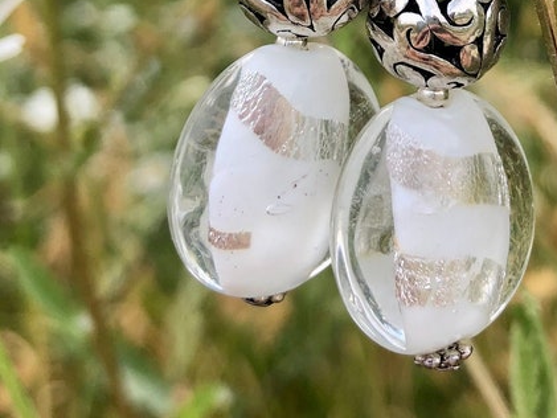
[INFO] the oval white glass bead at <431, 222> distance to camera: 0.102 m
[INFO] distance from camera to pixel <524, 213>: 0.107 m
[INFO] dist pixel <306, 242> to the oval white glass bead at <431, 222>: 0.011 m
[INFO] pixel <484, 244> observed depth: 0.103 m
[INFO] pixel <429, 35> depth: 0.103 m
